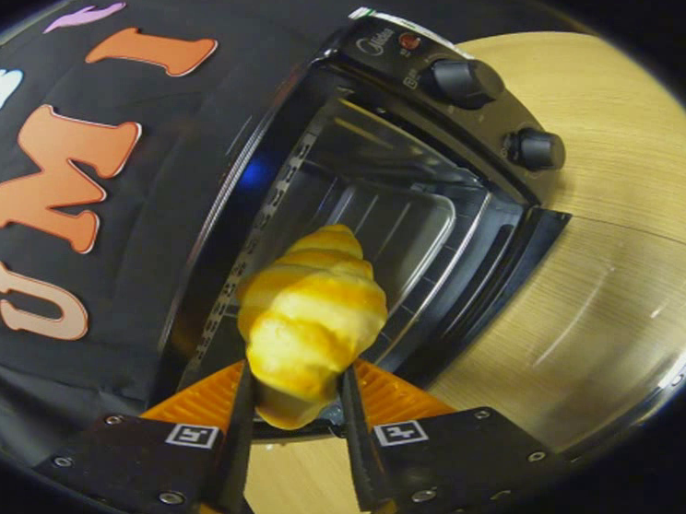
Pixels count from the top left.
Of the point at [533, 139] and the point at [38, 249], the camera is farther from the point at [38, 249].
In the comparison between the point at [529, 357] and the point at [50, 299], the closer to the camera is the point at [529, 357].
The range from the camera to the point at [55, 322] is 50.5 centimeters.
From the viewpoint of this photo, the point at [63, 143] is 37.6 centimeters away.
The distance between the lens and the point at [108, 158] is 44.6 centimeters.
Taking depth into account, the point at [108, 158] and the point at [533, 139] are 67.6 centimeters apart.
